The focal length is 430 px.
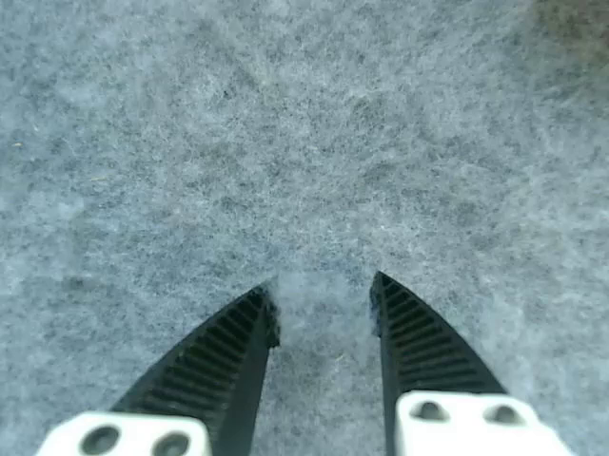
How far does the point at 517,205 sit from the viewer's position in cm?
12.9

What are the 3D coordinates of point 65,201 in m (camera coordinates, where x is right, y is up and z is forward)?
(-0.076, 0.008, 0.137)

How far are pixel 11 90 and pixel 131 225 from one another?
0.06 m

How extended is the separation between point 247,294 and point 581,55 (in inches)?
4.83

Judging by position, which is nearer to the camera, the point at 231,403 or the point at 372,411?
the point at 231,403

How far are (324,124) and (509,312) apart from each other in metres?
0.08

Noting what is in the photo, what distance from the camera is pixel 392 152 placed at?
0.13 meters

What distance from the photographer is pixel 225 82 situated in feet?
0.44

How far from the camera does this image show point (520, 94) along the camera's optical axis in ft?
0.43

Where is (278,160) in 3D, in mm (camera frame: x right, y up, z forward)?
(-8, 21, 133)

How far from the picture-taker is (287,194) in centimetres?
13.3

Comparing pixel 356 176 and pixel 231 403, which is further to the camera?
pixel 356 176

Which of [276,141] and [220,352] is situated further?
[276,141]

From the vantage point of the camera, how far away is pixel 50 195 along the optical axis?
0.14m

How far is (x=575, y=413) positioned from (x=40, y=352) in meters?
0.16

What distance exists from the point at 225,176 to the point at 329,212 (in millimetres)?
34

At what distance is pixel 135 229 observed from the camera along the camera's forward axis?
0.14 meters

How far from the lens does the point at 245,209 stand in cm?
13.3

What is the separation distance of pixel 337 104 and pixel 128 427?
102 mm

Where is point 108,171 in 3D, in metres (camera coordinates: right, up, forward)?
(-0.061, 0.018, 0.136)

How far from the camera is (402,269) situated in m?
0.13
